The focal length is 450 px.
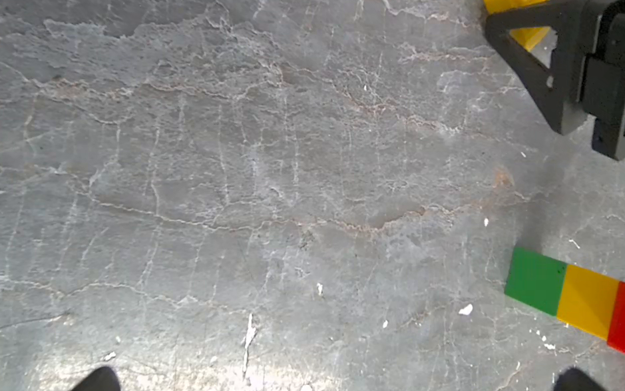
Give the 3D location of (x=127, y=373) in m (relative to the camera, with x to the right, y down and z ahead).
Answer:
(-0.076, 0.067, 0.202)

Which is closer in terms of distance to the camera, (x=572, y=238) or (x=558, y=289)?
(x=558, y=289)

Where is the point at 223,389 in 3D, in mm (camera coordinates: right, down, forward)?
(-40, 82, 224)

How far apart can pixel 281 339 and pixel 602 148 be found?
178mm

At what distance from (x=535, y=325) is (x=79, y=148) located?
1.019ft

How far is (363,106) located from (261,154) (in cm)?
6.1

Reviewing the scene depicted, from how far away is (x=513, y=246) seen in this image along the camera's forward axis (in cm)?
30.5

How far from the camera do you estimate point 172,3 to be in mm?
183

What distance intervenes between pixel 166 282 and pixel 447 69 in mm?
185

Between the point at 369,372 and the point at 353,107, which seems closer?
the point at 353,107

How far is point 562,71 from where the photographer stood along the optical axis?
0.670ft

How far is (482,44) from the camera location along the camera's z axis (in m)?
0.265

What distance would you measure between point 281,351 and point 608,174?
291 mm

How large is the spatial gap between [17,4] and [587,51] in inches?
9.19

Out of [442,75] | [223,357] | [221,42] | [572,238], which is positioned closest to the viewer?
[221,42]

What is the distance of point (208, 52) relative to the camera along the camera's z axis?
0.193 meters

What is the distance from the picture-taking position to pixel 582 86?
0.200 meters

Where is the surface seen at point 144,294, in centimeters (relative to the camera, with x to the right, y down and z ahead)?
(-7.0, 3.7, 20.0)

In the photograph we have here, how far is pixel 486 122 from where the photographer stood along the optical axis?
27.6 centimetres

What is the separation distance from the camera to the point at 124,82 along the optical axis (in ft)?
0.594

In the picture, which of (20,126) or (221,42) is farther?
(221,42)

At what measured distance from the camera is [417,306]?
27.2cm

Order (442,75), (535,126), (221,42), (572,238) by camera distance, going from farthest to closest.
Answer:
(572,238) → (535,126) → (442,75) → (221,42)
